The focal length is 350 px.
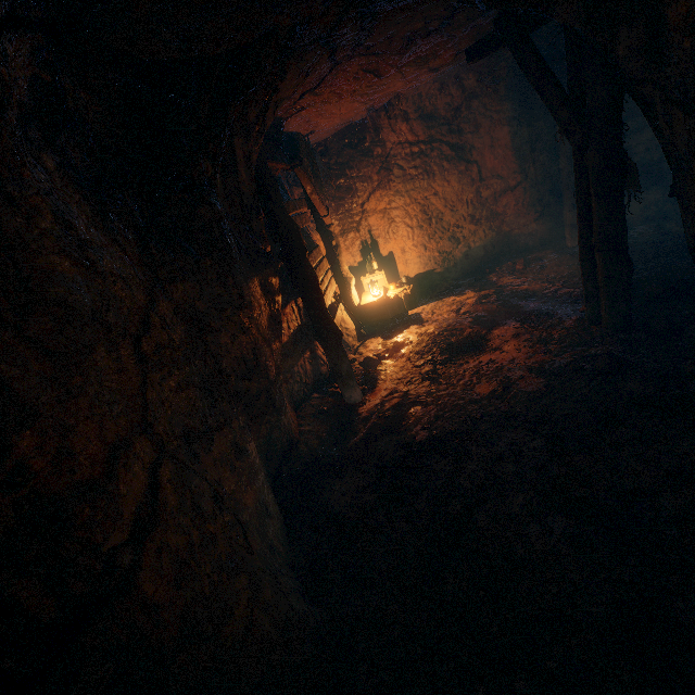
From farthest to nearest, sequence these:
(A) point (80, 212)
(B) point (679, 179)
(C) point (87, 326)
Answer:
(B) point (679, 179) → (A) point (80, 212) → (C) point (87, 326)

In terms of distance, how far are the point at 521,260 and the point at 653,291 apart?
368 cm

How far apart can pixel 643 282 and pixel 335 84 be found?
5.94 m

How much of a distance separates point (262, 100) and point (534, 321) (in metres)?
5.47

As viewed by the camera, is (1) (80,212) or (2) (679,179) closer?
(1) (80,212)

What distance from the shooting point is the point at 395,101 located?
768 cm

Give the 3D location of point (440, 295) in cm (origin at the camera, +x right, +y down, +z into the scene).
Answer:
(234, -130, 876)

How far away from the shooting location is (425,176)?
28.8 feet

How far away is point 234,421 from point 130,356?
1663 mm

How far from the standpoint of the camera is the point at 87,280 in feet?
7.28

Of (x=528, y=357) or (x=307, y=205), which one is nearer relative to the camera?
(x=528, y=357)

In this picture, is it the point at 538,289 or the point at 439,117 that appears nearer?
the point at 538,289

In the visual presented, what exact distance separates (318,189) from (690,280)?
6.95 m

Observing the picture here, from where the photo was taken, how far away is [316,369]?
22.7 feet

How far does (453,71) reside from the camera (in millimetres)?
7246

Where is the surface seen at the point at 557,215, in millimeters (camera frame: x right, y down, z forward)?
(5707, -3583, 9438)

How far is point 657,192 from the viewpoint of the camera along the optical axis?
27.5 feet

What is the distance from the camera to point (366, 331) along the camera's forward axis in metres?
8.09

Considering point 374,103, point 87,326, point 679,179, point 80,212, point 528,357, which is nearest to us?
point 87,326

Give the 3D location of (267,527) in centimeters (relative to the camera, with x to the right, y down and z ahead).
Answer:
(-84, 189, 366)

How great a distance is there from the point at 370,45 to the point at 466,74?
4.25 m

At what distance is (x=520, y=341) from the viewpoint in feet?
19.2

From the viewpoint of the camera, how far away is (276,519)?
157 inches
